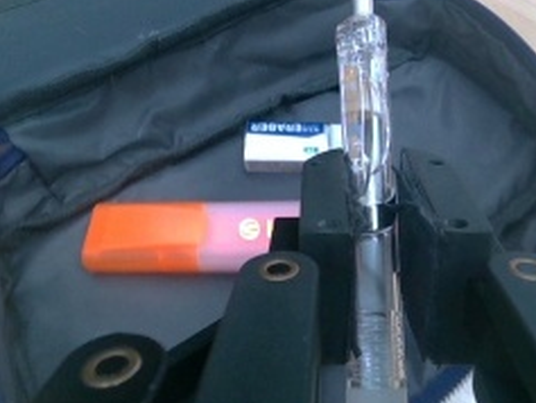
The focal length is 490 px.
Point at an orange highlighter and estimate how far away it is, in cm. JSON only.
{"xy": [179, 236], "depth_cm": 16.7}
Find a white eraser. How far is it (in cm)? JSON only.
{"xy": [292, 141], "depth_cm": 19.3}
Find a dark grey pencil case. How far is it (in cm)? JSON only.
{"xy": [191, 37], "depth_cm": 19.6}
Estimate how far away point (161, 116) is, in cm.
20.1
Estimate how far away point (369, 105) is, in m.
0.103
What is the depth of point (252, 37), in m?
0.208
